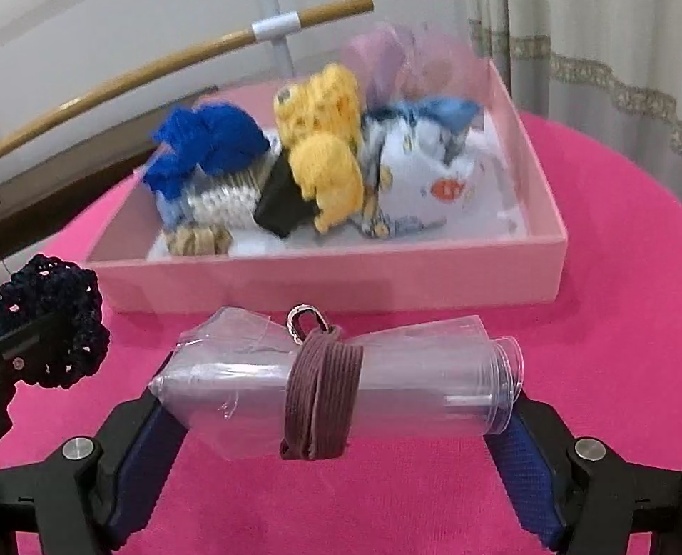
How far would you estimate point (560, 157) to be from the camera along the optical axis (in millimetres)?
299

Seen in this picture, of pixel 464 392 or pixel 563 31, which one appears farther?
pixel 563 31

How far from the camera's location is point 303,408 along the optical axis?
3.16 inches

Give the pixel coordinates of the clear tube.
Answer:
[431,383]

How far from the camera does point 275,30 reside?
1037mm

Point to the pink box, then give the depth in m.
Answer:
(337, 279), 0.221 m

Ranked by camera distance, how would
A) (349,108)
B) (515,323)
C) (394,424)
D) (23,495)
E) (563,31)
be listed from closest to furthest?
(23,495), (394,424), (515,323), (349,108), (563,31)

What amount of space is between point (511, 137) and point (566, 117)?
110.3 cm

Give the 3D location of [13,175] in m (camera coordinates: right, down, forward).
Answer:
(-1.267, -0.372, 1.327)

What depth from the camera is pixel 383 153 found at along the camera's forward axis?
9.21 inches

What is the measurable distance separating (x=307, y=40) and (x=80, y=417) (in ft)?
4.95

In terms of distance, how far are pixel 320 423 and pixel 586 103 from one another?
132.7 centimetres

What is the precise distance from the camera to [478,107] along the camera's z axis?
0.24 m

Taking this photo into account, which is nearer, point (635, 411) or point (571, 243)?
point (635, 411)

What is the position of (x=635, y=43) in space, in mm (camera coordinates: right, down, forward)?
(701, -532, 757)

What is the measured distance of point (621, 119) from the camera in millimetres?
919

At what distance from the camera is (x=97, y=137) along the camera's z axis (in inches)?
52.63

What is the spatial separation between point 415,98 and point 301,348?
0.21m

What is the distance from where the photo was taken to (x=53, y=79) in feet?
3.85
